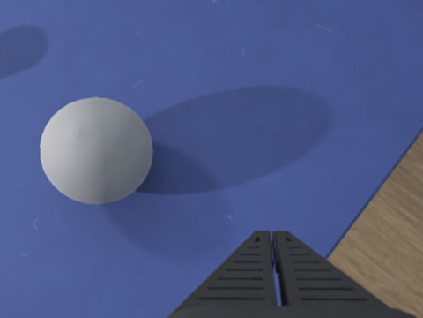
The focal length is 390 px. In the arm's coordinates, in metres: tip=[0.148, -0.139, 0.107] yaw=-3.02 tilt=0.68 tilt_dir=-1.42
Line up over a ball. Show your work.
Ball: pixel (96, 150)
Going straight down, the gripper lands at: (264, 249)
Gap right in the picture ≈ -0.082 m
Gap up in the picture ≈ 0.044 m
Picture right, in the arm's axes = (cos(yaw), sin(yaw)) = (cos(-3.02), sin(-3.02)) = (-0.993, -0.121)
Picture up, in the arm's axes = (-sin(yaw), cos(yaw)) = (0.121, -0.993)
Move = gap right · picture right + gap up · picture up = -0.082 · (-0.993, -0.121) + 0.044 · (0.121, -0.993) = (0.087, -0.034) m
Goal = tip + move = (0.148, -0.139) + (0.087, -0.034) = (0.235, -0.173) m
Distance to move = √(0.087² + (-0.034)²) = 0.093 m
Lined up to begin with (within 0.02 m)? 0.093 ≥ 0.02, so no
